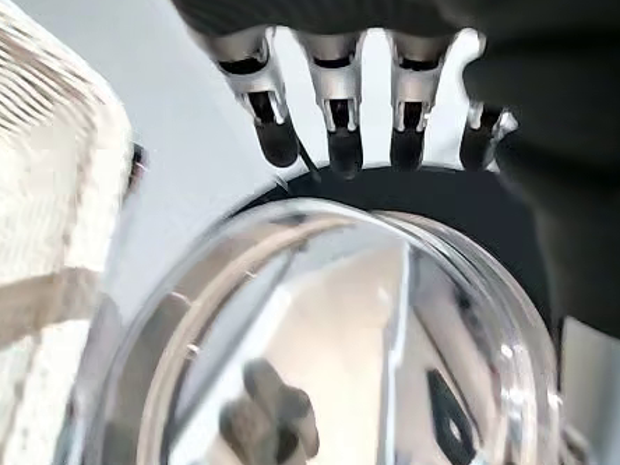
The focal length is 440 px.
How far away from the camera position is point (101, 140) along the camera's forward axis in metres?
0.27

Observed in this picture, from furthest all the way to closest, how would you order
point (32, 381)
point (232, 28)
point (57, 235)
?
point (57, 235), point (32, 381), point (232, 28)

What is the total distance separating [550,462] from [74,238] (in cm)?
25.2

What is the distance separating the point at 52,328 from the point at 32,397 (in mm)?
30

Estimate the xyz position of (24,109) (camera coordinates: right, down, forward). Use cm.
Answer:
(-16.0, -6.7, 27.6)

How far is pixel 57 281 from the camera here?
0.21 metres

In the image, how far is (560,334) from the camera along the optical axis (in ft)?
0.23

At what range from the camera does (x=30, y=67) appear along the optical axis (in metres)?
0.26

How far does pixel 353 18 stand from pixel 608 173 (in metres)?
0.05

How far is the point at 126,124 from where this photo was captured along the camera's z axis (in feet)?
0.96

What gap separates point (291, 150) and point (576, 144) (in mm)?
123

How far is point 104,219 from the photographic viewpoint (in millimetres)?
248

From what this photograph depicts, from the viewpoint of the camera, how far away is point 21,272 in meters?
0.23

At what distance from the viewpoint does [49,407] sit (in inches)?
7.45

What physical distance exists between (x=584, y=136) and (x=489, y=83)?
0.60 inches

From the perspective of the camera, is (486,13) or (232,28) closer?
(486,13)

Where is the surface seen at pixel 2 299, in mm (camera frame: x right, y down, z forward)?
(-144, 33, 220)

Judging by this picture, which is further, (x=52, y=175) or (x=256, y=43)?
(x=52, y=175)

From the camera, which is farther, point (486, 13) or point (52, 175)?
point (52, 175)

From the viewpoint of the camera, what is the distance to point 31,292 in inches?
8.52

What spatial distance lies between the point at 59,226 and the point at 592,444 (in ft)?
0.80

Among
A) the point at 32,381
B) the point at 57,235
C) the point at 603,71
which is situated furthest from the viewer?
the point at 57,235

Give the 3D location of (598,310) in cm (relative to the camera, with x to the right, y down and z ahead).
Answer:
(4.3, 1.1, 6.0)
